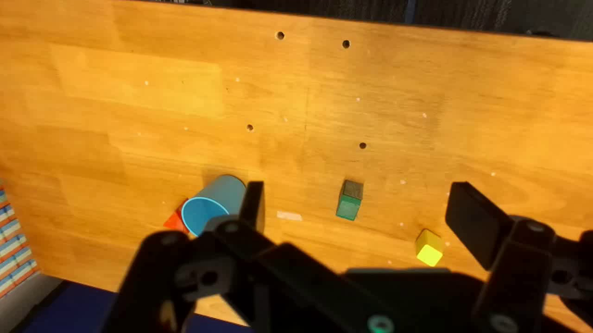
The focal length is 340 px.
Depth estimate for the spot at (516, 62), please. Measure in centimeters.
37.5 centimeters
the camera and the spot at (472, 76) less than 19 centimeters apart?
no
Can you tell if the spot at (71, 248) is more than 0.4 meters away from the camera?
yes
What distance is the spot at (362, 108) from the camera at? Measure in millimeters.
439 millimeters
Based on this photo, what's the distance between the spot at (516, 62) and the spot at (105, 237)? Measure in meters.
0.746 meters
